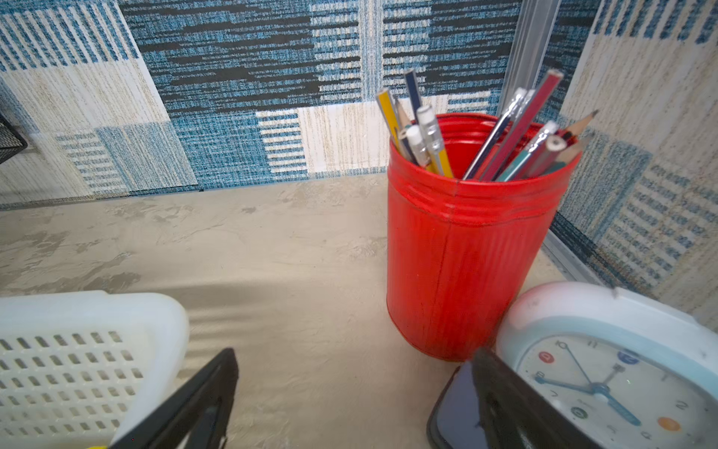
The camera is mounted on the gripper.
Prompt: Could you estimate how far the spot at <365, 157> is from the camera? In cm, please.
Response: 47.6

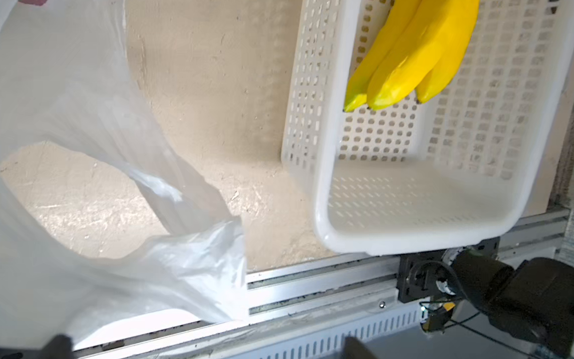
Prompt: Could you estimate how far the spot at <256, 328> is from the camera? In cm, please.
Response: 37.4

